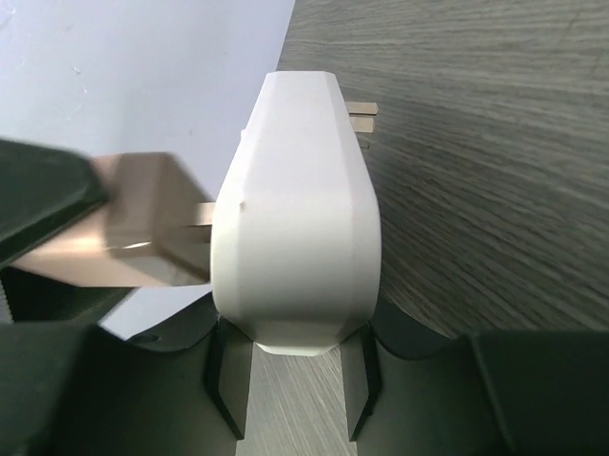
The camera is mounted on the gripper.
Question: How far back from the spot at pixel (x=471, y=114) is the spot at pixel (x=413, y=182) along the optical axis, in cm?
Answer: 2.2 cm

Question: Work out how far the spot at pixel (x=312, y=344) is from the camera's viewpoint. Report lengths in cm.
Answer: 9.9 cm

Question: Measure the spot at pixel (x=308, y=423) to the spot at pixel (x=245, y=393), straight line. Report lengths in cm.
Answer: 10.5 cm

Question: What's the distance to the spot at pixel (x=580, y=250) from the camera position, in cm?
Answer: 9.4 cm

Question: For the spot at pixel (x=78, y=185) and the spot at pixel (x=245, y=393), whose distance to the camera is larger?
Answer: the spot at pixel (x=245, y=393)

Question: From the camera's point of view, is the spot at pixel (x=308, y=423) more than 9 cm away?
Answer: yes

